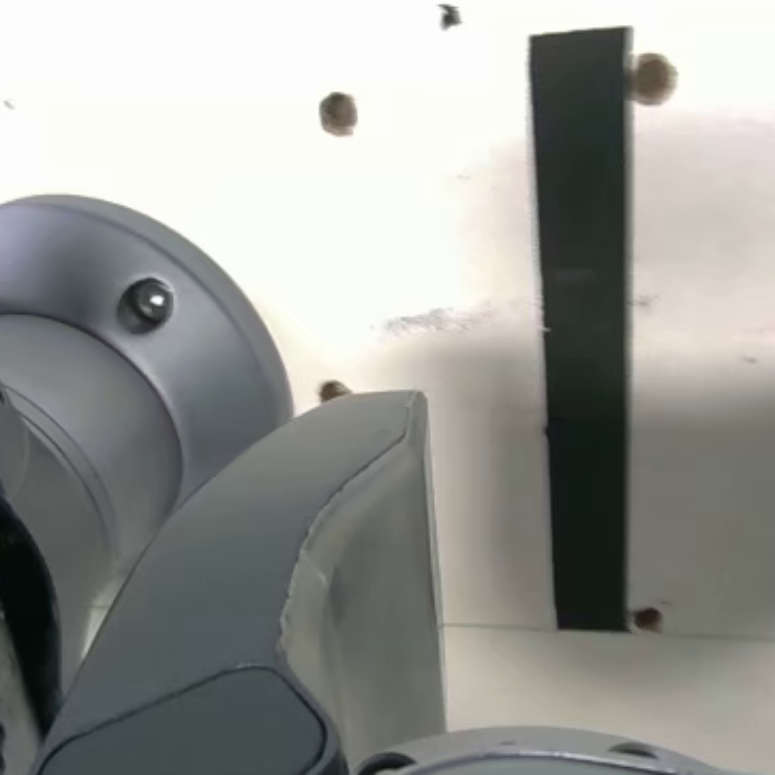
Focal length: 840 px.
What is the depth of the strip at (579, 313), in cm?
20.8
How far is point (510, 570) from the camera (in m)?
0.229
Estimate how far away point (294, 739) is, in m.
0.068
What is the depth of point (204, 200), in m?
0.192
